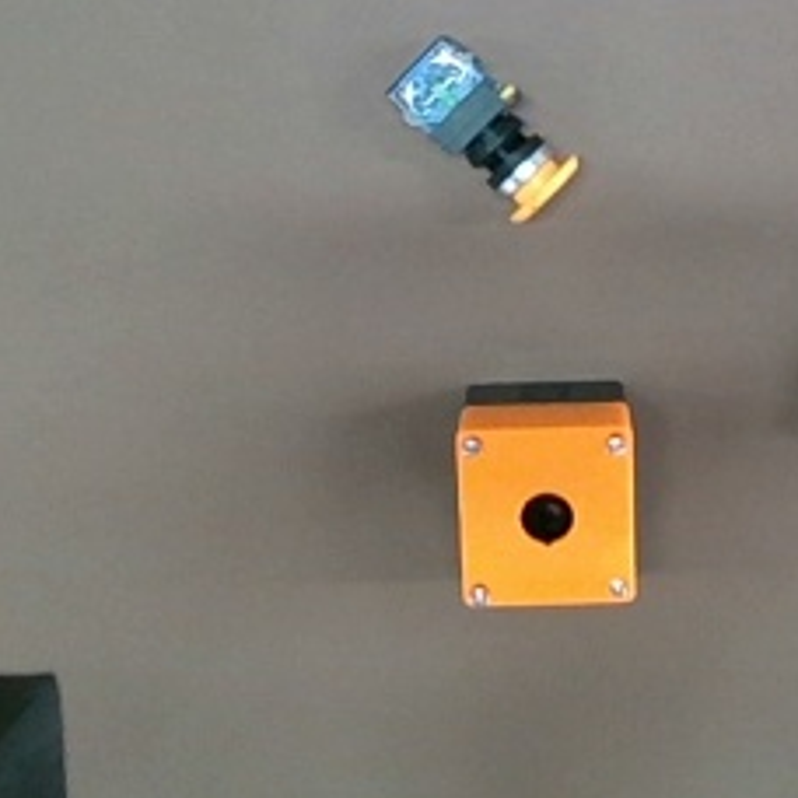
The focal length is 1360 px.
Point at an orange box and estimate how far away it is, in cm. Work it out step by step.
Position in the image: (540, 449)
Opposite edges: (544, 387), (550, 603)
Size in the image = √((550 − 544)² + (603 − 387)²) = 216 px
True size ≈ 9.2 cm
Distance from the camera = focal length × true size ÷ size in the image = 1360 × 9.2 ÷ 216 = 57.9 cm
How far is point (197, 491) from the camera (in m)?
0.62
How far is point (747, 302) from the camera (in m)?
0.60
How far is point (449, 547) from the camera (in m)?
0.63
